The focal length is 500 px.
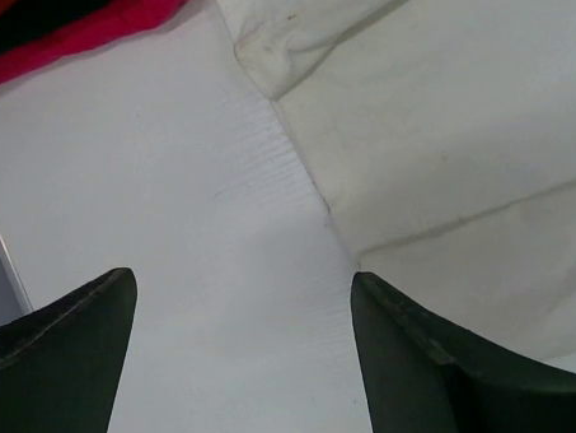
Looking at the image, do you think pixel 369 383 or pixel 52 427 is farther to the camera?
pixel 369 383

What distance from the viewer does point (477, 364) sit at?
8.0 centimetres

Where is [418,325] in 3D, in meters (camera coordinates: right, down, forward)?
(0.026, 0.022, 0.101)

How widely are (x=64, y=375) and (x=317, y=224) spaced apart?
0.188 metres

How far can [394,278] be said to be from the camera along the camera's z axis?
0.864 feet

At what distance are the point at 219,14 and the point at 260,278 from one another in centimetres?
14.7

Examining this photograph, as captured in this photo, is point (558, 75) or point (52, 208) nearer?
point (558, 75)

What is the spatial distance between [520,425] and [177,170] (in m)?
0.256

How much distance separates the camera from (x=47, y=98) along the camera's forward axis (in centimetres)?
31.0

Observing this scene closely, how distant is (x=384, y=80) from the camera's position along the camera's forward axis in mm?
248

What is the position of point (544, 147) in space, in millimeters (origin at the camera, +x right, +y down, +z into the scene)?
(117, -32, 232)

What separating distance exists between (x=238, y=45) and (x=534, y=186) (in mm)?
164

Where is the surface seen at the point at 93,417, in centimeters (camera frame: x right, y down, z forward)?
(-4.6, 4.7, 11.4)

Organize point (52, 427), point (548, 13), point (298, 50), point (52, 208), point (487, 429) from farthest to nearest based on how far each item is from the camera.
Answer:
point (52, 208)
point (298, 50)
point (548, 13)
point (52, 427)
point (487, 429)

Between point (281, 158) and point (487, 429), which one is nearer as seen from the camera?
point (487, 429)

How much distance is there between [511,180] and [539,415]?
0.203 metres

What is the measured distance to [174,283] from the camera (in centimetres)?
30.6

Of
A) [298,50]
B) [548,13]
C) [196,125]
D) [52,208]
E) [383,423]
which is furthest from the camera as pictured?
[52,208]

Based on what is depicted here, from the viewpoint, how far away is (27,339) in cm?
8.8

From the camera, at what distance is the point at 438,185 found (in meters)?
0.249

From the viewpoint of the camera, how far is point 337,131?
0.850ft

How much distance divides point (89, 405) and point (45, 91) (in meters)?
0.260

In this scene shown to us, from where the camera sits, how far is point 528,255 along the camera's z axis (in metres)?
0.242
